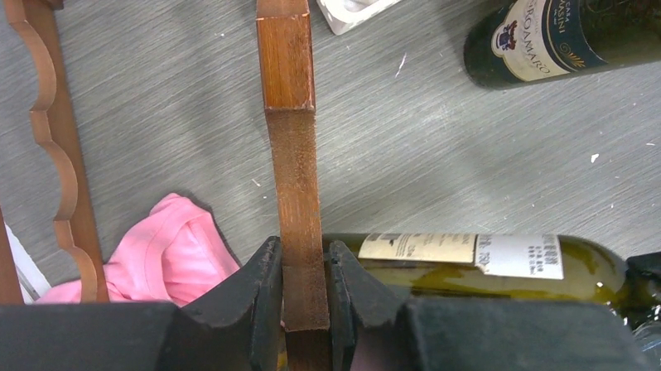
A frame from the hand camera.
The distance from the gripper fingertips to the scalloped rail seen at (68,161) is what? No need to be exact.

287 mm.

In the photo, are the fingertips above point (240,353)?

Yes.

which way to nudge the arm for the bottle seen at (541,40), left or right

Right.

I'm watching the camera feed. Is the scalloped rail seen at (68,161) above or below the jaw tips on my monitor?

Above.

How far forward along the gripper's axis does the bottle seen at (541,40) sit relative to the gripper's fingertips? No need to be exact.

165 mm.

